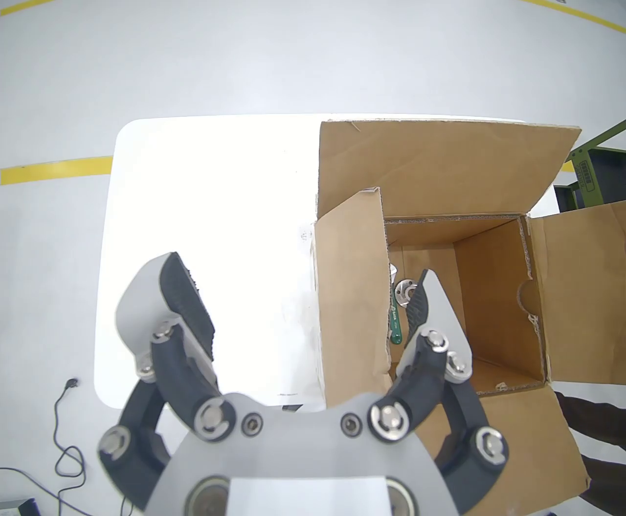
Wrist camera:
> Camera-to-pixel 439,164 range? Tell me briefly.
Roughly 257mm.
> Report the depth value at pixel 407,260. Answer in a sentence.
It's roughly 466mm from the lens.
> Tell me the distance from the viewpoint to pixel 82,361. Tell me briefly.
420mm, roughly.
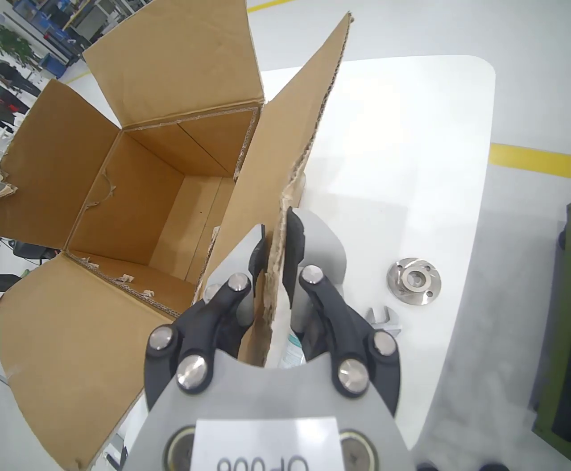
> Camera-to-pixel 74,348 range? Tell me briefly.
Roughly 190mm.
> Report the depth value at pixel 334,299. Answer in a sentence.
It's roughly 78mm from the lens.
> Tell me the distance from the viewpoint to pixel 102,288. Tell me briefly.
245mm, roughly.
